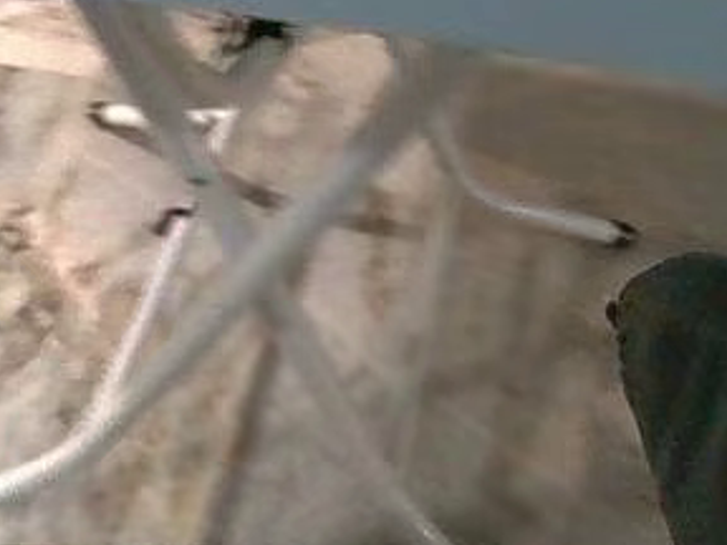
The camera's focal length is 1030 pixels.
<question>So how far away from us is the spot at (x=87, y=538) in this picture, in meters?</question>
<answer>It's about 0.839 m away.</answer>
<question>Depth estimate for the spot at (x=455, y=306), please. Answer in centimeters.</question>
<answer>That's 100.4 cm.</answer>
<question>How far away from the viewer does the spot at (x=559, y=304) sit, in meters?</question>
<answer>Around 1.017 m.</answer>
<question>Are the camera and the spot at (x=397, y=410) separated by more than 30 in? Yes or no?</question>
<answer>Yes.</answer>
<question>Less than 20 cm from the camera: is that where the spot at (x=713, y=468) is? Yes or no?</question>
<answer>Yes.</answer>
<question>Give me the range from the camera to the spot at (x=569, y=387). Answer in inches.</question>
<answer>Approximately 37.9 in.</answer>
